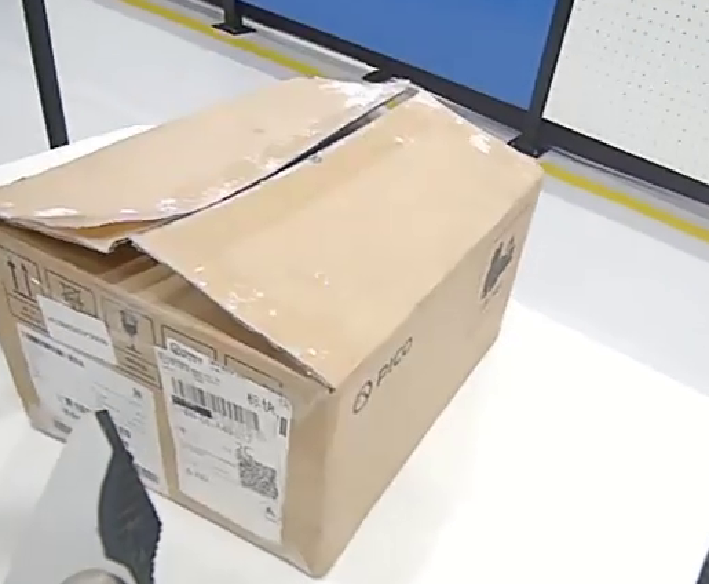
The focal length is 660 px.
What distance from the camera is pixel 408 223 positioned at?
0.405 meters

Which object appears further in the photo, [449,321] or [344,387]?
[449,321]

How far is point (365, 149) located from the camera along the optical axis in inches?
18.06

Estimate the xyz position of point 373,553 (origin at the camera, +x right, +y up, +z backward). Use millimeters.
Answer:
(9, -169, -413)

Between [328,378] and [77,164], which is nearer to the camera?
[328,378]

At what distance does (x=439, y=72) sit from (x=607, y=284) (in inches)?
48.71

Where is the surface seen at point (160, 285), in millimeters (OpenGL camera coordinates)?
(-99, -2, -359)

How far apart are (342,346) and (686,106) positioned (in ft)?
7.316

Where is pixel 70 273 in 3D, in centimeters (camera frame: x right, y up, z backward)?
(-14.4, 0.5, -36.6)

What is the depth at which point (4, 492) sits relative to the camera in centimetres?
43.4

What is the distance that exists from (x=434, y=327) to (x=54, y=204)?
213 millimetres

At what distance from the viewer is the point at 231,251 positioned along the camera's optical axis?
35.1 cm

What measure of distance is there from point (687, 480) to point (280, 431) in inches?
12.81

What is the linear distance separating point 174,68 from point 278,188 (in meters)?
2.264

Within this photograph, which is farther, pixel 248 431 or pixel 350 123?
pixel 350 123

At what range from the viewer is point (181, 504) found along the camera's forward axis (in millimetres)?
433

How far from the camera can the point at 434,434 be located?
491 mm

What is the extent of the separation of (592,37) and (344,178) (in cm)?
215.0

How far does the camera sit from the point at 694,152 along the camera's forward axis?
2.180 meters

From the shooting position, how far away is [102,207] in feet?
1.243

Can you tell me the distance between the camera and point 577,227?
6.442 feet
